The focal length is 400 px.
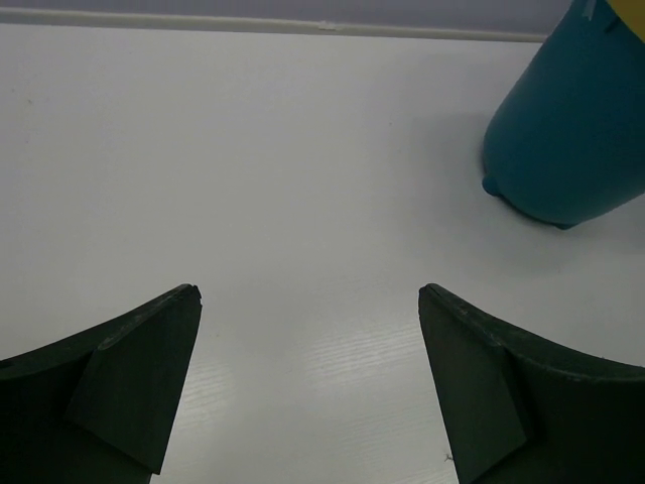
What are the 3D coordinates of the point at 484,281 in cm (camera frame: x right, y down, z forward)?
(19.9, 4.3, 49.2)

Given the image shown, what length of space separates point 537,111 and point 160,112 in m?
0.46

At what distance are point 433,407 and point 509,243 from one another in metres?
0.25

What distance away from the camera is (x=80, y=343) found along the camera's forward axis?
3.49 inches

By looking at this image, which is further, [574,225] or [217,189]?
[574,225]

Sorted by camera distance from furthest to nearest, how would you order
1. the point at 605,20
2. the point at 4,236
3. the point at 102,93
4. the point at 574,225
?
the point at 574,225 → the point at 102,93 → the point at 4,236 → the point at 605,20

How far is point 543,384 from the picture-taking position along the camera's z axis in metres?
0.07

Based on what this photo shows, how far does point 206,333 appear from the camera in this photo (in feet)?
1.29

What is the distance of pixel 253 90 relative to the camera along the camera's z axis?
21.59 inches

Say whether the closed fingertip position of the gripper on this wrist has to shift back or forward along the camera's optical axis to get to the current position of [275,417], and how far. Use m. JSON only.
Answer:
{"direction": "forward", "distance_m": 0.224}

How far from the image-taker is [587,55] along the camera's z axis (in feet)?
1.24

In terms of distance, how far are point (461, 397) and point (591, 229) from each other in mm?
587

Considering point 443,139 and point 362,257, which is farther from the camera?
point 443,139

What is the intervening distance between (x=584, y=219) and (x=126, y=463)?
1.927 feet

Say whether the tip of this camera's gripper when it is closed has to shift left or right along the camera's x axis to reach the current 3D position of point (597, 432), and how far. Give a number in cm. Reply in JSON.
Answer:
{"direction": "right", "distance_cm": 4.5}

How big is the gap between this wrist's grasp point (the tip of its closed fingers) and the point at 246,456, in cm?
27.6

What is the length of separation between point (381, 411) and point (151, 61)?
20.88 inches

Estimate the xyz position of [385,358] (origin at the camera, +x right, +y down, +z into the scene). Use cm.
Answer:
(6.4, 11.8, 42.2)

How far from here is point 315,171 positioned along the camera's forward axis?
51.0 cm

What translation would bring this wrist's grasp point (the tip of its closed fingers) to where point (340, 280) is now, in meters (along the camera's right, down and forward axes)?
(0.023, 0.021, 0.300)

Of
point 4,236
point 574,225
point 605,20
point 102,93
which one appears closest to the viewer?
point 605,20

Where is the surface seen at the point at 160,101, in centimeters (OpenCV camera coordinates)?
(-21.3, -18.9, 50.6)

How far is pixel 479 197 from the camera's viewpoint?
1.814 ft

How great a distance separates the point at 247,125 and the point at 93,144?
0.18 m

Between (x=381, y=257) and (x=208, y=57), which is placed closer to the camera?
(x=381, y=257)

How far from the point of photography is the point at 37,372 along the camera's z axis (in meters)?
0.07

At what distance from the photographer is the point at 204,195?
46.0 cm
